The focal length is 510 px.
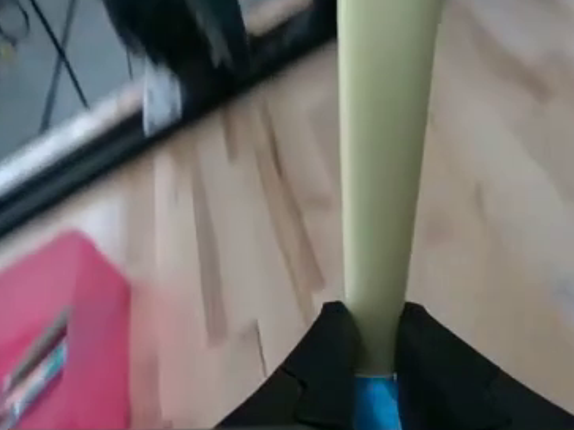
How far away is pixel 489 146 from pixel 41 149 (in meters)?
0.589

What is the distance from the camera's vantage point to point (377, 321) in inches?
3.88

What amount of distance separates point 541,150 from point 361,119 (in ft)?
0.960

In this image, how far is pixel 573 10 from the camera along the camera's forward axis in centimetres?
39.9

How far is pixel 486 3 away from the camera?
0.455 metres

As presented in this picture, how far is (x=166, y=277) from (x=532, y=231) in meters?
0.297

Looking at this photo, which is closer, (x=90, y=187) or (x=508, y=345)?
(x=508, y=345)

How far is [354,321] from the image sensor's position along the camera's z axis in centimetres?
9.4

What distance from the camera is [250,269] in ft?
1.335

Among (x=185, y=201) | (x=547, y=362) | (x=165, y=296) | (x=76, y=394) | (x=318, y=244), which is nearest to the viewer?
(x=547, y=362)

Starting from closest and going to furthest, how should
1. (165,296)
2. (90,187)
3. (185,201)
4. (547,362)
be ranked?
(547,362) → (165,296) → (185,201) → (90,187)

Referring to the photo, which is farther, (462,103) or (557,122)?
(462,103)

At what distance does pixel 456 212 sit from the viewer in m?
0.342

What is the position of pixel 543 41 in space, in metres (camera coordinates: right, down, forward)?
(0.203, -0.137, 0.394)

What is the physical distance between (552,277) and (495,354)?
0.057m

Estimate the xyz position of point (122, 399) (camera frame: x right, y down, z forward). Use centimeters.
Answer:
(-12.1, 13.7, 38.4)

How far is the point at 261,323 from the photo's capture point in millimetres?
371

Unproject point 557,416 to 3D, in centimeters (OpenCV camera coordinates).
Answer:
(3.3, 2.4, 5.9)

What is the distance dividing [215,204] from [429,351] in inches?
16.04

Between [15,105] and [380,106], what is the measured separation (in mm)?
3796

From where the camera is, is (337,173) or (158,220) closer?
(337,173)

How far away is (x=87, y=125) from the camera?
2.247 feet

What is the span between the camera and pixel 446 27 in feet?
1.520
